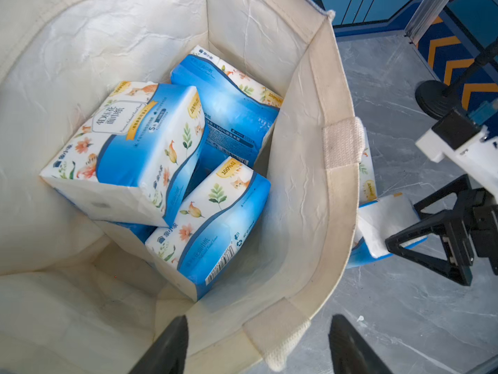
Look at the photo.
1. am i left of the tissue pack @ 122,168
no
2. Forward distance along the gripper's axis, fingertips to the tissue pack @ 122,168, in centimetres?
About 11.2 centimetres.
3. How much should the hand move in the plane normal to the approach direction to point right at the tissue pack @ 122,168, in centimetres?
Left 11.0 centimetres, up 2.2 centimetres.
